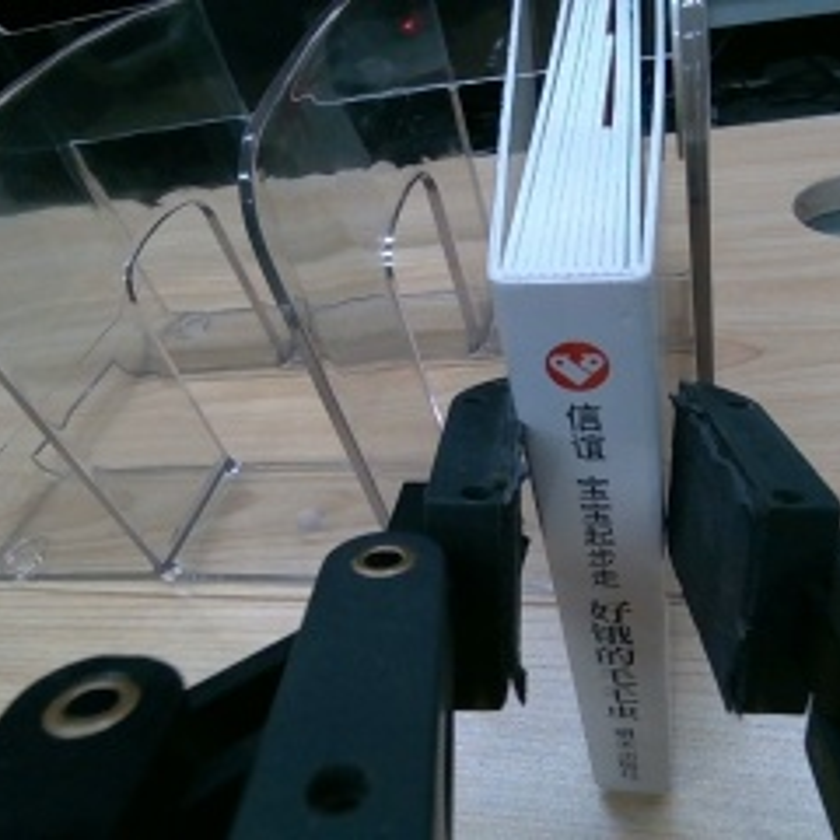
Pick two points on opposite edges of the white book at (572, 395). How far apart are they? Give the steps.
Real span ≈ 1.6 cm
Endpoints: (516, 395), (663, 395)
Span in the image = 663 − 516 = 147 px
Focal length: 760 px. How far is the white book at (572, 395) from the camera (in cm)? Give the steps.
Distance from the camera = focal length × real span ÷ span in the image = 760 × 1.6 ÷ 147 = 8.3 cm
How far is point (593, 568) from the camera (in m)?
0.098
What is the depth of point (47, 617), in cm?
23.3
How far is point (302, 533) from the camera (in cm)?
23.4
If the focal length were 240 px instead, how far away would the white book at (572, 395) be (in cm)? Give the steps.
Distance from the camera = focal length × real span ÷ span in the image = 240 × 1.6 ÷ 147 = 2.6 cm
